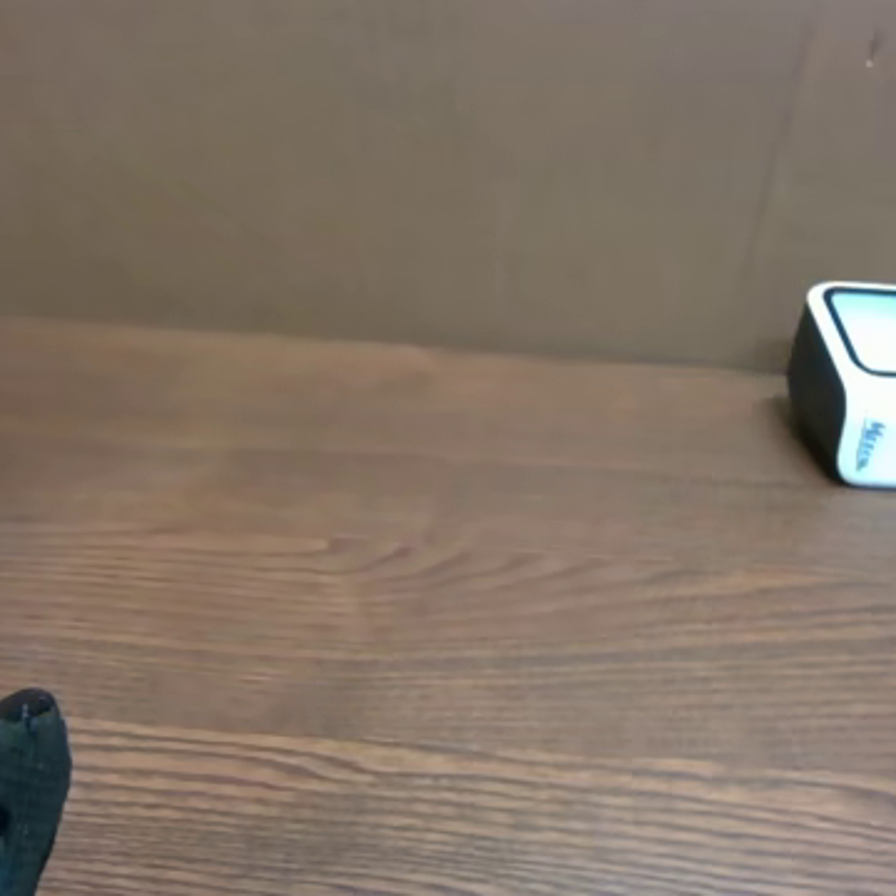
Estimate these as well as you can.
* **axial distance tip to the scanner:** 362 millimetres
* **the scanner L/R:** Right
